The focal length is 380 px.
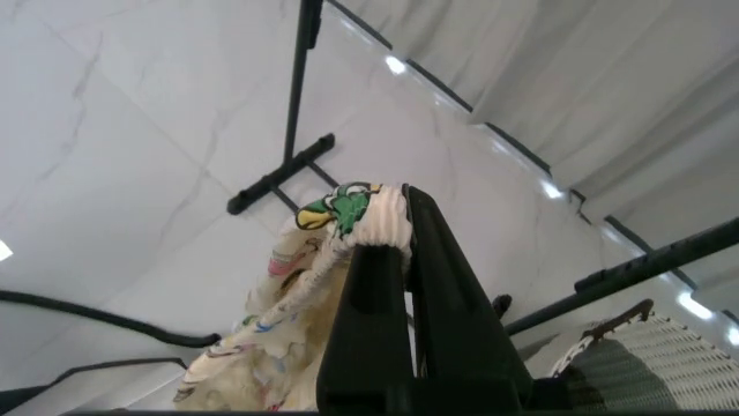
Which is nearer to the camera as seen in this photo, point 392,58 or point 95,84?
point 95,84

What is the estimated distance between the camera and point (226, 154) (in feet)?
3.579

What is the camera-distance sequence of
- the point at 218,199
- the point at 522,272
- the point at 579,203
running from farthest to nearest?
the point at 579,203
the point at 522,272
the point at 218,199

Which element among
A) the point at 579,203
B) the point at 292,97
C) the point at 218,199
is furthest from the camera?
the point at 579,203

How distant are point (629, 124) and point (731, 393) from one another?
77.8 cm

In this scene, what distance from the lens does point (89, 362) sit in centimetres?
74.9

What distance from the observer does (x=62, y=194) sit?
0.898m

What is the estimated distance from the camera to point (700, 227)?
3.918ft

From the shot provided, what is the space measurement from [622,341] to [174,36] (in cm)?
153.2

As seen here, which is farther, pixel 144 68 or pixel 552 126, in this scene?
pixel 552 126

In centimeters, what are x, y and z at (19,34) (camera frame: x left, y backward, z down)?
(101.6, -108.3, -51.2)

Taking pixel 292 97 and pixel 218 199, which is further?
pixel 218 199

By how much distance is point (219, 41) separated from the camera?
1292 millimetres

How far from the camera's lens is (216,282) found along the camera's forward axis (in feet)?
2.979

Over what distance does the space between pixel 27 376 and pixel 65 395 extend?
0.933ft

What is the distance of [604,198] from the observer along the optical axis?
4.147ft

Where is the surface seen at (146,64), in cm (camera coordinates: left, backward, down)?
(69.0, -116.0, -45.3)

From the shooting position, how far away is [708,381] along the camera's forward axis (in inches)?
27.79

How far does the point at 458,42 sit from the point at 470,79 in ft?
0.457

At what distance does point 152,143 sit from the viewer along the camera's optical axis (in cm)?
103.8

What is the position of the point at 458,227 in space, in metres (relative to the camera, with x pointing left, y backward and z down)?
(-0.298, -1.200, 0.059)

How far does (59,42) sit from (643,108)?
5.791 feet

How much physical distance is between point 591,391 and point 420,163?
0.794 meters
